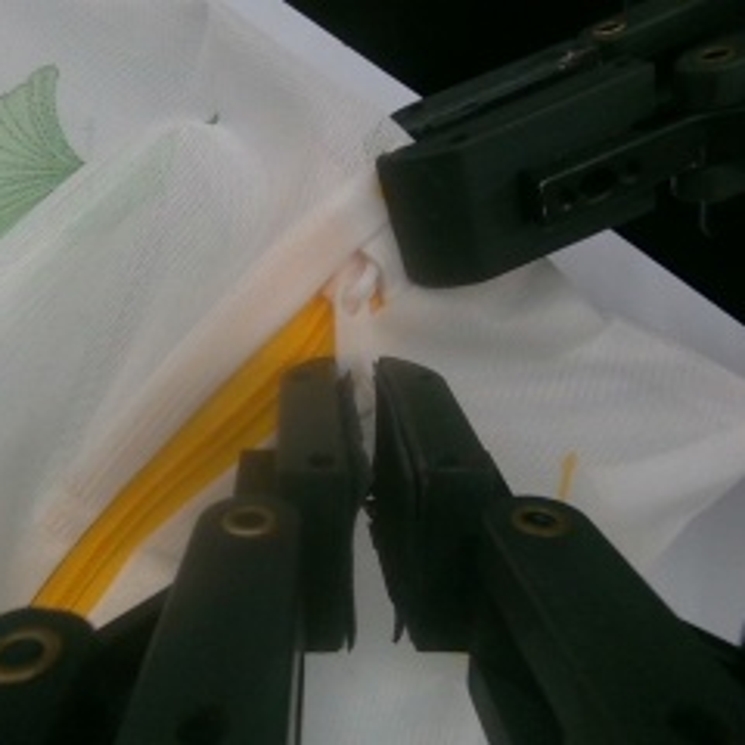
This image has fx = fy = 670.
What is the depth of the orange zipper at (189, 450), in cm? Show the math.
Actual size: about 1.1 cm
Edges: (174, 435), (216, 476)
Apparent size = sqrt((216 - 174)^2 + (476 - 435)^2) = 59 px
Distance from the camera = focal length * actual size / apparent size = 670 * 1.1 / 59 = 12.5 cm
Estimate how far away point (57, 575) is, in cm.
11.6
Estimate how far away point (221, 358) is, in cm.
13.1
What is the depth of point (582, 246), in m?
0.262
